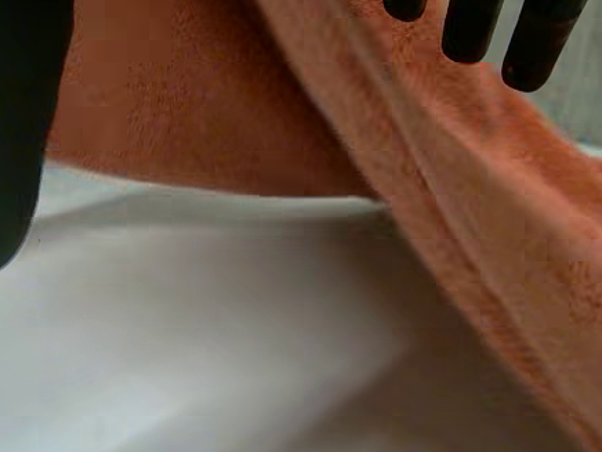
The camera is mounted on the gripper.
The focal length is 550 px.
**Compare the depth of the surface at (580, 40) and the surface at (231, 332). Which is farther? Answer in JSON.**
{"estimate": "surface at (580, 40)"}

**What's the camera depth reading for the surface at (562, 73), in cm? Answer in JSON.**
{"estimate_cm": 61.1}

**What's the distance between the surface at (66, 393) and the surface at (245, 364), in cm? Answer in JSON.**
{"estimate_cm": 8.7}

